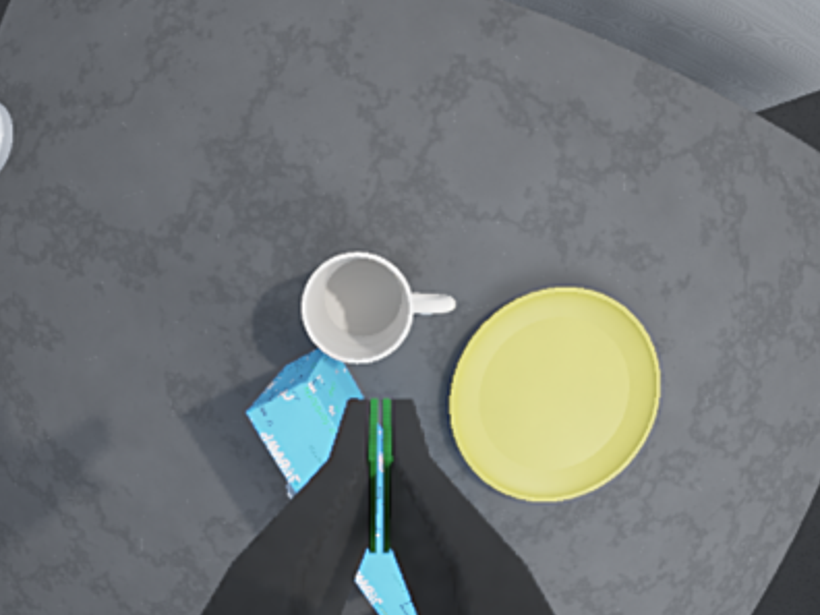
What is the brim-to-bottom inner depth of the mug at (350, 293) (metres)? 0.082 m
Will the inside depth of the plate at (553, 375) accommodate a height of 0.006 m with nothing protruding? yes
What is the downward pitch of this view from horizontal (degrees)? 83 deg
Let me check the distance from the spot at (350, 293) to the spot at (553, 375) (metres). 0.193 m
